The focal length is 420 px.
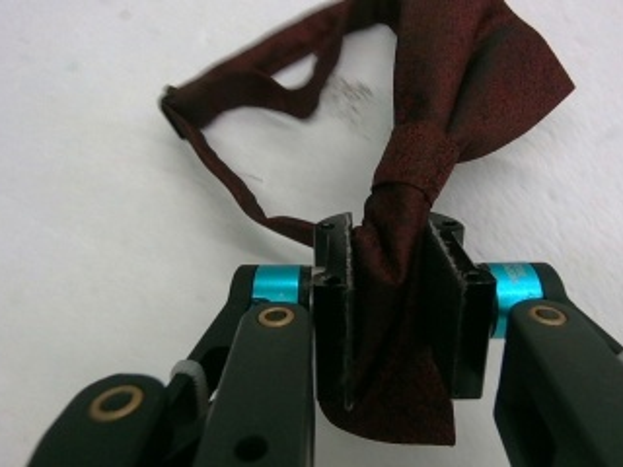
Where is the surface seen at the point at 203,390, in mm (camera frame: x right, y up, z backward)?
(-16, -24, -65)

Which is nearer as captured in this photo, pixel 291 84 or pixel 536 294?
pixel 536 294

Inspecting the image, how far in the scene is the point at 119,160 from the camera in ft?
0.54

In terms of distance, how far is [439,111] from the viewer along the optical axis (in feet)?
0.32

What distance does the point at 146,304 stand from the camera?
13.9cm

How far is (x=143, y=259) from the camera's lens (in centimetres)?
14.5

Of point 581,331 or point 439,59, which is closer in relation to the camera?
point 581,331

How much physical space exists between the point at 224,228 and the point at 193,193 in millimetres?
19

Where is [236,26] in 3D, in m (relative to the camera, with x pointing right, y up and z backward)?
(-0.032, 0.090, -0.185)

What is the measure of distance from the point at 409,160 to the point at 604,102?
0.327 ft

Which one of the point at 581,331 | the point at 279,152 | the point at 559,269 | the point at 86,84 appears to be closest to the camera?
the point at 581,331

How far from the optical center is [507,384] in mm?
69

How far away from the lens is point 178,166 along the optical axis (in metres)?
0.16

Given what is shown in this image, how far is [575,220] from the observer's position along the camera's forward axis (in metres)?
0.13

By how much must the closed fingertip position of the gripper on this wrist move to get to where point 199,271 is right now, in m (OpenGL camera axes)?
(-0.053, -0.006, -0.029)

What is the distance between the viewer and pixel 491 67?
0.333ft

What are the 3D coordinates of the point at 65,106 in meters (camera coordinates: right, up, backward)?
(-0.101, 0.052, -0.180)

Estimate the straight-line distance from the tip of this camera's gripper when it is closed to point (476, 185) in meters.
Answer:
0.05

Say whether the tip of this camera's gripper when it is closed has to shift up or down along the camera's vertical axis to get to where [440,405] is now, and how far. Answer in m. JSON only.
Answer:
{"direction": "down", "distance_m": 0.030}

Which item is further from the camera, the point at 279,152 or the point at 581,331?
the point at 279,152

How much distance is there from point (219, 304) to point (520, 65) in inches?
4.29

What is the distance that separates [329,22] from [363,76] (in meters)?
0.03

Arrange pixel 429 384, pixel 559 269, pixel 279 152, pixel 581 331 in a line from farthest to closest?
pixel 279 152 → pixel 559 269 → pixel 429 384 → pixel 581 331

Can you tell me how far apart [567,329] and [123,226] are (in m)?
0.14

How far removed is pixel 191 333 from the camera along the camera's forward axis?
0.13 metres

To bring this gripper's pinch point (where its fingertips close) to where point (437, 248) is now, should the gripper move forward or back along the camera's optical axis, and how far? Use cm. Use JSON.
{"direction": "back", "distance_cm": 2.7}

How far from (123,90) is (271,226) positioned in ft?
0.31
